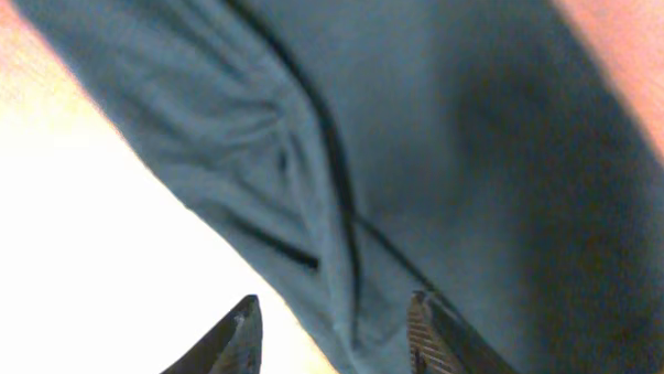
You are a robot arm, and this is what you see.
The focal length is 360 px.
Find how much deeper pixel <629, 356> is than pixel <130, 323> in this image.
About 3.3 centimetres
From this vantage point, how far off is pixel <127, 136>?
About 19.4 centimetres
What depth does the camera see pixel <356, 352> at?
About 20.5 centimetres
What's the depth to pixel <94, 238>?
About 19.1 centimetres
